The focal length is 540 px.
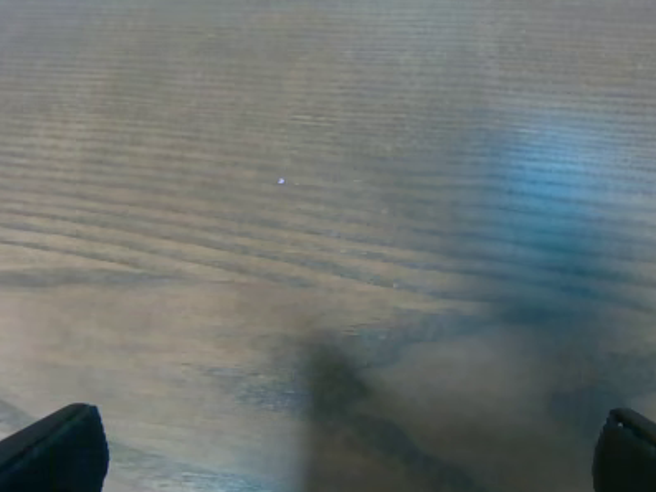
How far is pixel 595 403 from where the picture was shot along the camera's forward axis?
0.563ft

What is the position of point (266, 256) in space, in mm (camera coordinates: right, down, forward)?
(-24, 4, 214)

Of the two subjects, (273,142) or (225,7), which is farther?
(225,7)

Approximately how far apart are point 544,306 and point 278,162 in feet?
0.40

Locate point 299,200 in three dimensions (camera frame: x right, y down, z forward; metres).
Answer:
(-0.011, -0.019, 0.223)

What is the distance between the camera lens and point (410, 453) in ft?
0.57

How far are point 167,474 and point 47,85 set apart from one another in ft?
0.68

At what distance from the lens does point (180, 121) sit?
253 mm

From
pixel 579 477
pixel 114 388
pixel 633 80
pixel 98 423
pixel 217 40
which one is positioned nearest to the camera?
pixel 98 423

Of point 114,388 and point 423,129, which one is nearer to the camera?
point 114,388

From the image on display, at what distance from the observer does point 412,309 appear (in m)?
0.20

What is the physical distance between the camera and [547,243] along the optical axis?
198mm

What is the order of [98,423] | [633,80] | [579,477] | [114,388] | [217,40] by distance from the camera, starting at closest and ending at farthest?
[98,423] < [579,477] < [114,388] < [633,80] < [217,40]

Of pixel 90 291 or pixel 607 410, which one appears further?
pixel 90 291

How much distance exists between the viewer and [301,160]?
0.23m

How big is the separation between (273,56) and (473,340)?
0.17 metres

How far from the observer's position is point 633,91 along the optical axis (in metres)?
0.22

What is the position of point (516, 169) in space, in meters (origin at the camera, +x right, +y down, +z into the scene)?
(0.076, -0.031, 0.214)

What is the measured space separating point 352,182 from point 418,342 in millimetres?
73

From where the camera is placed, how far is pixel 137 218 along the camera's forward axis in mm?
232

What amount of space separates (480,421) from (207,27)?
0.23 meters

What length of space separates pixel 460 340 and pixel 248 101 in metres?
0.14

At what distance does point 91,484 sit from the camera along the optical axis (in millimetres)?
94
